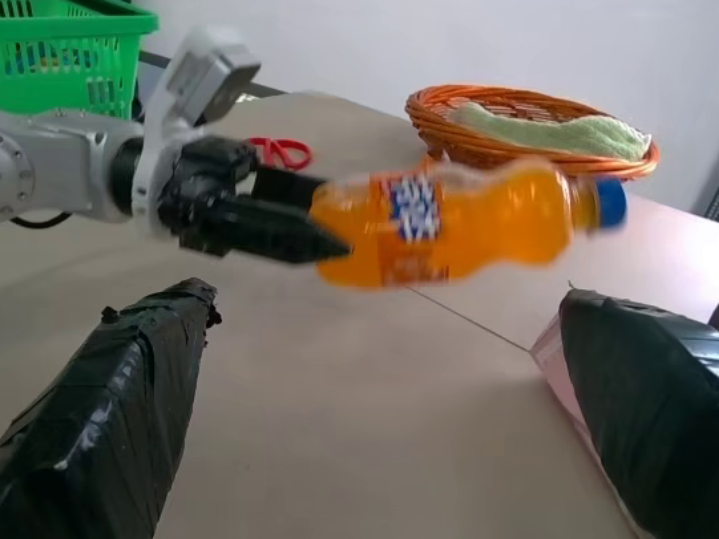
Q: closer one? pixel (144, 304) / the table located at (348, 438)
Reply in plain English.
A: Of pixel (144, 304) and the table located at (348, 438), the camera is closer to pixel (144, 304).
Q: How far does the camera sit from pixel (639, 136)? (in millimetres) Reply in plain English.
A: Looking through the camera, pixel (639, 136) is about 562 millimetres away.
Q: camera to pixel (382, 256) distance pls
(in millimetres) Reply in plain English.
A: Looking through the camera, pixel (382, 256) is about 257 millimetres away.
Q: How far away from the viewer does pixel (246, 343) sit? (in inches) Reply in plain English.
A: The distance between the lens and pixel (246, 343) is 12.3 inches.
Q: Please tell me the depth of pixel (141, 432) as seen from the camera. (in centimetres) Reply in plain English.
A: The range from the camera to pixel (141, 432) is 6.7 centimetres.
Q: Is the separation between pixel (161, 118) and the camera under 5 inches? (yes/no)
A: no
